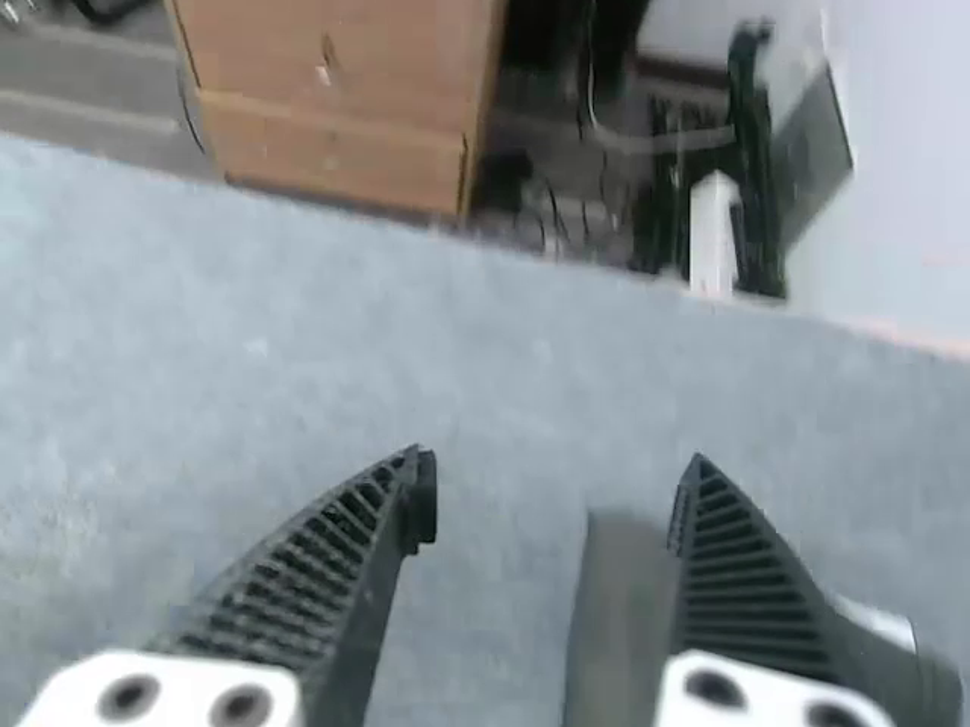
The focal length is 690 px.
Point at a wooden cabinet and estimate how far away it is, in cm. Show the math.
Location: (349, 93)
Opposite edges: (196, 111), (485, 111)
Size in the image = 485 - 196 = 289 px
Physical size ~ 52.2 cm
Depth = focal length * physical size / size in the image = 690 * 52.2 / 289 = 124.6 cm
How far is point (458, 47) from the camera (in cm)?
104.9
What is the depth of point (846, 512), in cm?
38.5
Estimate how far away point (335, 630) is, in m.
0.086
